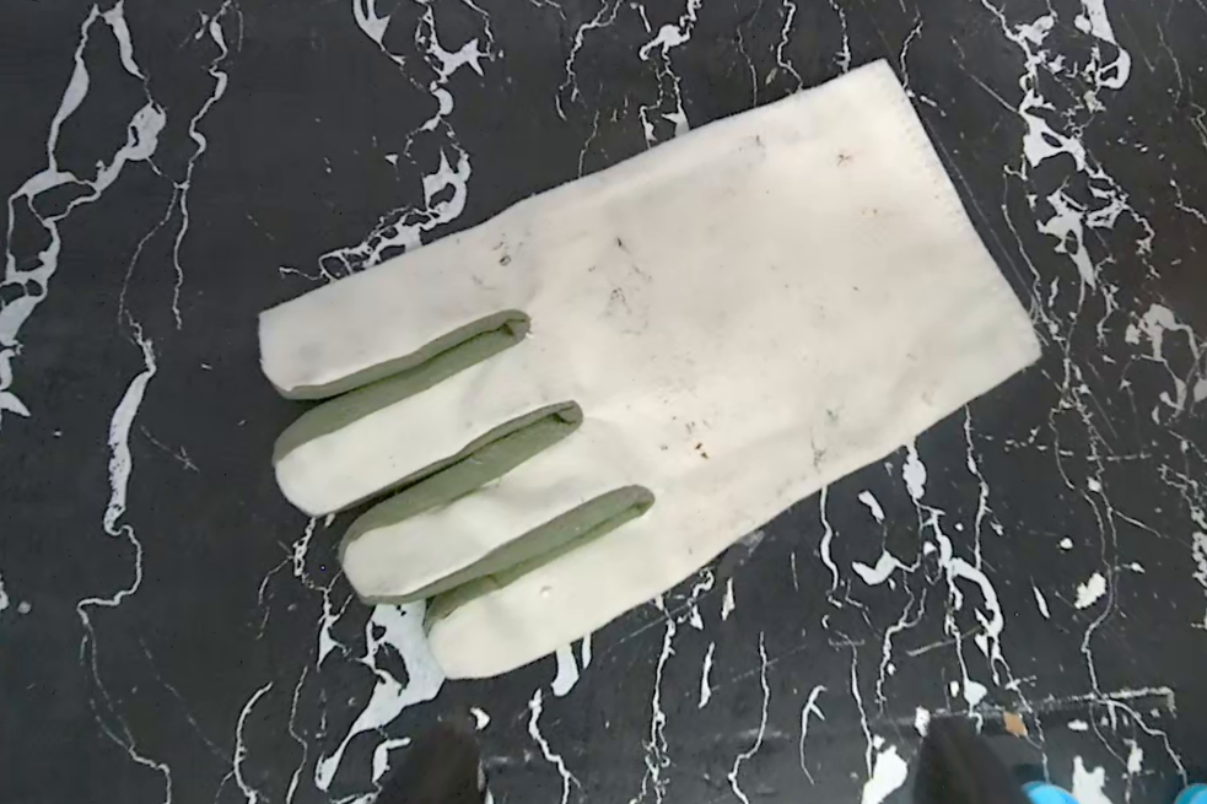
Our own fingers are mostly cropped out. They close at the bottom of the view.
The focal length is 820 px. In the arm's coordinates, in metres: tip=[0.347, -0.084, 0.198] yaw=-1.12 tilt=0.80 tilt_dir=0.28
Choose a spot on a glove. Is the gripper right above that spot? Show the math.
Glove: pixel (640, 360)
Spot straight below the gripper: (611, 649)
Offset right in the picture ≈ 0.007 m
Offset up in the picture ≈ 0.089 m
Picture right, in the arm's axes = (cos(yaw), sin(yaw)) = (cos(-1.12), sin(-1.12)) = (0.436, -0.900)
Picture up, in the arm's axes = (-sin(yaw), cos(yaw)) = (0.900, 0.436)
Move = offset right · picture right + offset up · picture up = 0.007 · (0.436, -0.900) + 0.089 · (0.900, 0.436) = (0.083, 0.033) m
Goal = tip + move = (0.347, -0.084) + (0.083, 0.033) = (0.430, -0.051) m
Length of the move = √(0.083² + 0.033²) = 0.089 m
Lined up (within 0.02 m)? 0.089 ≥ 0.02, so no
